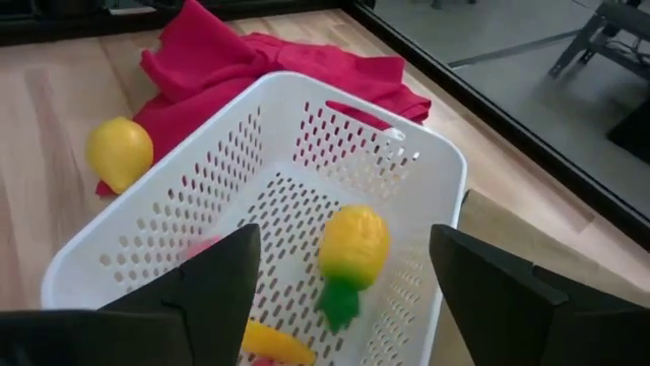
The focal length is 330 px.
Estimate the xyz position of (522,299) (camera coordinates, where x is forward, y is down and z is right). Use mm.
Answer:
(65, 23, 40)

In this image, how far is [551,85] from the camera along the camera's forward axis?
2.275 m

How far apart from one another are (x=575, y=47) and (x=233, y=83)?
3025 mm

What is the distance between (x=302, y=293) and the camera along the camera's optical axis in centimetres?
22.1

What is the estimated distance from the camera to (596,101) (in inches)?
88.41

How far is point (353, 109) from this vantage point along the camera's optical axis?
0.245 metres

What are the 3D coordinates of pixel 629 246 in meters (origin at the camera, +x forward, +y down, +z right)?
(0.312, 0.062, 0.291)

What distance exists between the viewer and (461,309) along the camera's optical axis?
0.087 m

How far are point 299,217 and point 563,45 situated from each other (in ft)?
11.405

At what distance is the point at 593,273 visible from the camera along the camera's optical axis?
0.836 ft

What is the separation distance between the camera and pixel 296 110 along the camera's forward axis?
25.2cm

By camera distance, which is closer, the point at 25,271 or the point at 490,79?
the point at 25,271

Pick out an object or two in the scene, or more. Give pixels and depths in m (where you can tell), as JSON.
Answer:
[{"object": "lemon", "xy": [120, 153], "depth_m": 0.230}, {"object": "red cloth", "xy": [265, 71]}, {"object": "white perforated tupperware", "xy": [275, 204], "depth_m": 0.261}]

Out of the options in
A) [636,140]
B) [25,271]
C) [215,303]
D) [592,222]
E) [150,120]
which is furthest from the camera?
[636,140]

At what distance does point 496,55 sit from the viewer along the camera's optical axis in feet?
8.068

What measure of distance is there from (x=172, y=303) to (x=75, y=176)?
0.249m

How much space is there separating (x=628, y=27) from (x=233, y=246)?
3123mm

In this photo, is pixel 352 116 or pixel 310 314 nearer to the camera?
pixel 310 314
